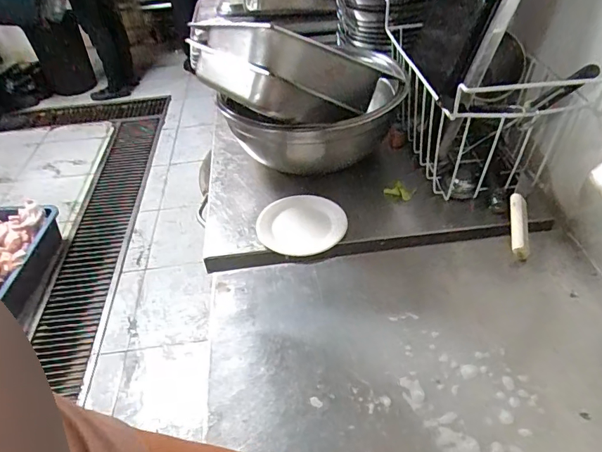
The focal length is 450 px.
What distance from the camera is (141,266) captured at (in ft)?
6.425

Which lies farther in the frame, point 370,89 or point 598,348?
point 370,89

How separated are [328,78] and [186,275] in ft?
4.107

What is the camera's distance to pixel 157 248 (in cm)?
198.1

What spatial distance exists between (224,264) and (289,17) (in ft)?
3.091

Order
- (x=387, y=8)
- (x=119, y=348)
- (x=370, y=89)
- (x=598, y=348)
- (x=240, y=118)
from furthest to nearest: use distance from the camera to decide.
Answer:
(x=119, y=348) → (x=387, y=8) → (x=370, y=89) → (x=240, y=118) → (x=598, y=348)

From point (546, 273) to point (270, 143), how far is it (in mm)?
485

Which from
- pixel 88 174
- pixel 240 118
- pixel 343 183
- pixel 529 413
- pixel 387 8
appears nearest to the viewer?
pixel 529 413

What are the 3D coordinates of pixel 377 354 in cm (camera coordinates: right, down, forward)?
(9.8, 16.4, 57.4)

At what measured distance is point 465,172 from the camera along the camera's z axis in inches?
32.36

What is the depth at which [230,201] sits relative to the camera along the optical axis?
848 millimetres

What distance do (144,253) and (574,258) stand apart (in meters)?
1.730

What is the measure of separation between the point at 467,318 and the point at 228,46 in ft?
1.921

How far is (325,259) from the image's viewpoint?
70.7 centimetres

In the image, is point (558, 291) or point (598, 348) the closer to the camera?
point (598, 348)

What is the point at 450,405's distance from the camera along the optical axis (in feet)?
1.714

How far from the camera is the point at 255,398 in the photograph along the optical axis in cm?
54.6

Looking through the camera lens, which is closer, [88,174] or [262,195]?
[262,195]

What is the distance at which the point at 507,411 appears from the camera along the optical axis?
51.5 cm

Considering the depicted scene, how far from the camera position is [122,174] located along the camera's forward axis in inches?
106.42

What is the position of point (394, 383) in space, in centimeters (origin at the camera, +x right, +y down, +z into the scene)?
(11.4, 19.0, 54.3)

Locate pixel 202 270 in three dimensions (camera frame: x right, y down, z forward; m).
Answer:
(-0.395, 0.177, 1.804)

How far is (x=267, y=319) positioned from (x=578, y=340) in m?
0.407
